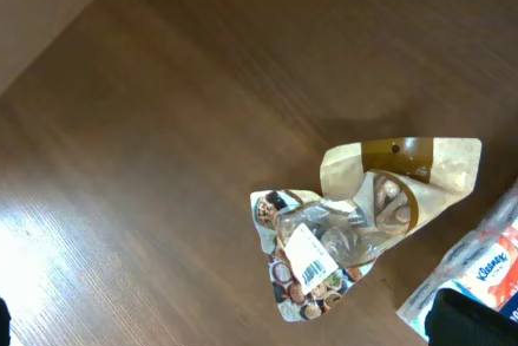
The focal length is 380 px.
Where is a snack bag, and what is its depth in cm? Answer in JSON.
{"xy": [395, 178], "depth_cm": 34.9}
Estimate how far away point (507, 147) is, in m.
0.38
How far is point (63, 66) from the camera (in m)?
0.48
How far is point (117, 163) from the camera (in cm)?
44.5
